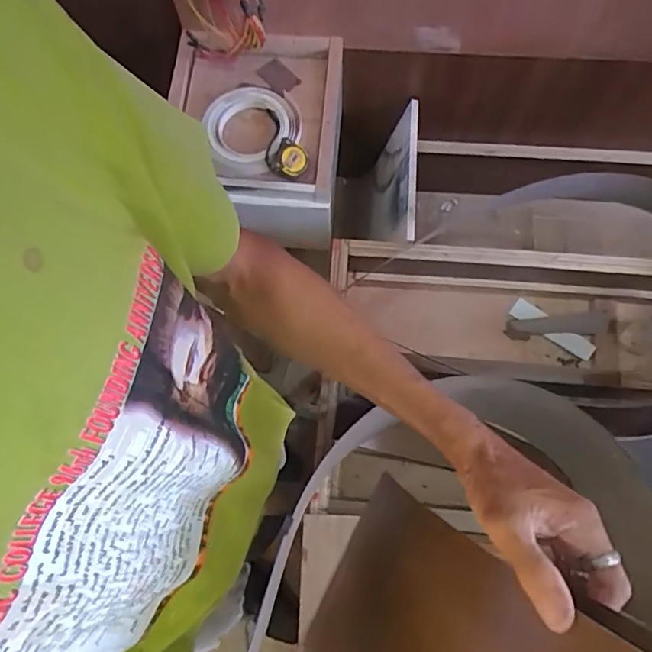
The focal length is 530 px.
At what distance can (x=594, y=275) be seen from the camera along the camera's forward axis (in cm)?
120.3

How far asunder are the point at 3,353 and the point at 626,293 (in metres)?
1.362

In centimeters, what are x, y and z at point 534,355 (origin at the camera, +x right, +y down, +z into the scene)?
(49.7, 7.0, 127.5)

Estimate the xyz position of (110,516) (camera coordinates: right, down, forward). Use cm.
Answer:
(-11.3, 10.0, 28.0)

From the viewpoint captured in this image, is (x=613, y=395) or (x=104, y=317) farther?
(x=613, y=395)

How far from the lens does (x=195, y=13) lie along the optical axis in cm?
109.6

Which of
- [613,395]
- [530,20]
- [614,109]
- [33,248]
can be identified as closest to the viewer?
[33,248]

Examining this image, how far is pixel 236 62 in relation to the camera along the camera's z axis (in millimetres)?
1147

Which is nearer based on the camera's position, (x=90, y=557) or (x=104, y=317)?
(x=104, y=317)

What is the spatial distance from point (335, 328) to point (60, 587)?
0.243 metres

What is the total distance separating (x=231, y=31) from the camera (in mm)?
1097

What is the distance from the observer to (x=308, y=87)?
1.163 metres

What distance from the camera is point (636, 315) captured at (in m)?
1.309

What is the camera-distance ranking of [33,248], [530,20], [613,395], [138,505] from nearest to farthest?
[33,248] < [138,505] < [613,395] < [530,20]

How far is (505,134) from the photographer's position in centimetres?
149.8

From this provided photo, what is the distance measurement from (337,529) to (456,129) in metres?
1.127

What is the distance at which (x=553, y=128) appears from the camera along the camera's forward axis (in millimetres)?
1473

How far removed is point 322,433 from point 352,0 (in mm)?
866

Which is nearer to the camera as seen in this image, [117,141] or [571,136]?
[117,141]

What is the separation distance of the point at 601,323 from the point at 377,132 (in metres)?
0.827

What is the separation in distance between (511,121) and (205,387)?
54.74 inches

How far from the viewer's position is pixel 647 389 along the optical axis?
1.086 metres

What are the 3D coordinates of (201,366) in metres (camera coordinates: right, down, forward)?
(-0.077, 0.025, 0.328)
